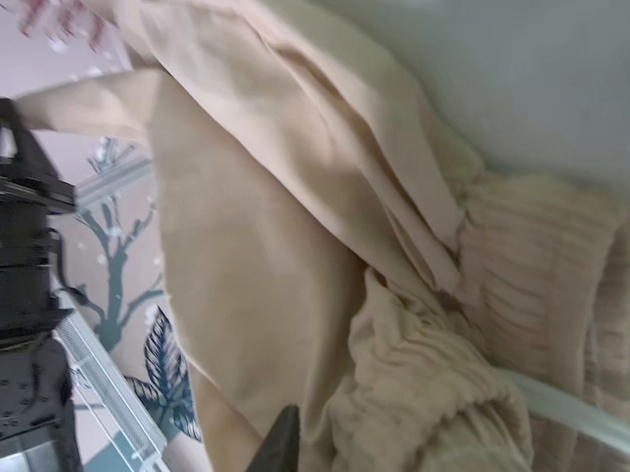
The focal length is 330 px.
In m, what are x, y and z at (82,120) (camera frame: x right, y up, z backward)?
(-0.205, 0.098, -0.324)

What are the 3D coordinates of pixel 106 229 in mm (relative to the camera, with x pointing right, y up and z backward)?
(-487, 14, -852)

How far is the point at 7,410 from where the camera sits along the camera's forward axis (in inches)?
12.68

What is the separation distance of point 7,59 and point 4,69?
0.64 inches

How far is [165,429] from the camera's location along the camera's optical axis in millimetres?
785

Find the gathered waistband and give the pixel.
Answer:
(543, 271)

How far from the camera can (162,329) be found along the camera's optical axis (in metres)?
0.830

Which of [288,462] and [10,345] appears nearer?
[288,462]

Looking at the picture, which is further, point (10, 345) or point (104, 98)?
point (10, 345)

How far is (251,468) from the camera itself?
7.2 cm

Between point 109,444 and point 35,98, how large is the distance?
0.698 meters

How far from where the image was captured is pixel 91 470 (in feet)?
2.452

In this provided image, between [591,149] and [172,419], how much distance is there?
912 millimetres

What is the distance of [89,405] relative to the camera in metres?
0.771

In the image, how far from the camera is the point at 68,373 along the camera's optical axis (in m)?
0.352

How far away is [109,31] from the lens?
555mm

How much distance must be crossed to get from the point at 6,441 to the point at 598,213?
0.450 meters

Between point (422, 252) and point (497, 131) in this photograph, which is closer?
point (497, 131)
